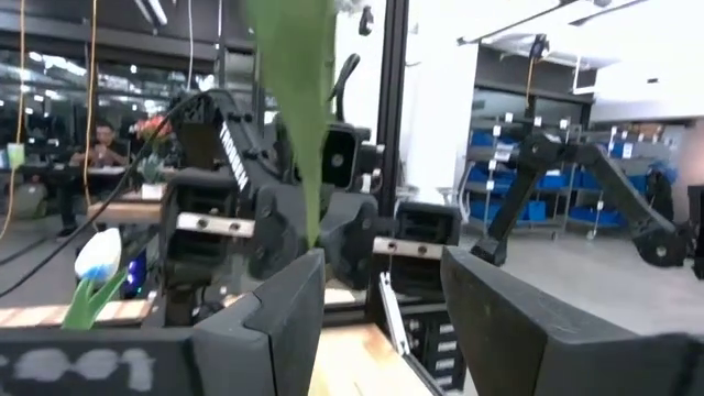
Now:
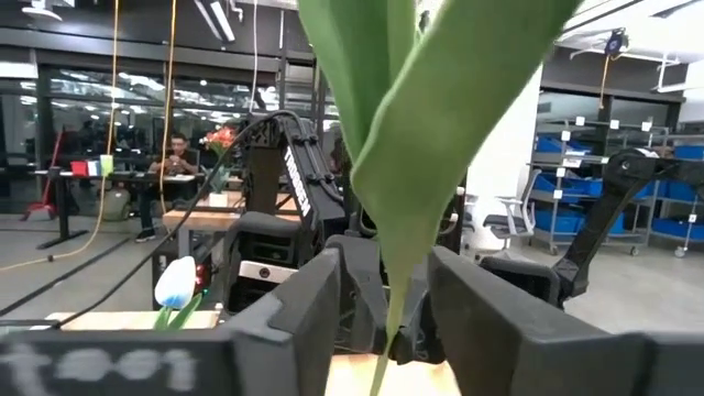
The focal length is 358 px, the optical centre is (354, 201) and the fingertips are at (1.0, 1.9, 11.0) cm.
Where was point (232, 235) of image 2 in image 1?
[169, 191]
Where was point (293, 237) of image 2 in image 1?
[229, 189]
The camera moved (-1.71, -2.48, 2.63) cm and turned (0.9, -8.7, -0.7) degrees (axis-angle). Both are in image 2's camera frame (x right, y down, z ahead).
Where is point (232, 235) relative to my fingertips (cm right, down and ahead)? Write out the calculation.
Same point in image 1: (169, 191)
Lens distortion: small
Without the rotation = (169, 191) rotated by (-0.9, 8.7, 0.7) degrees = (233, 195)
Parallax in y = 195 - 235 = -40 px
Pixels from centre = 195 - 201 = -6 px
Depth = (focal length * move down - pixels from centre * move ahead) / parallax = (358 * (-2.48) - (-6) * 2.63) / (-40) = (-887.84 - (-15.78)) / (-40) = -872.06 / (-40) = 21.8 cm
Right of the camera = (x - centre x) * depth / focal length = (232 - 354) * 21.8 / 358 = -7.4 cm
Down from the camera = (y - centre y) * depth / focal length = (235 - 201) * 21.8 / 358 = 2.1 cm
From the fingertips = (right, down, depth) - fingertips = (-7.4, 2.1, 21.8) - (1.0, 1.9, 11.0) = (-8.4, 0.2, 10.8) cm
Between the fingers? no
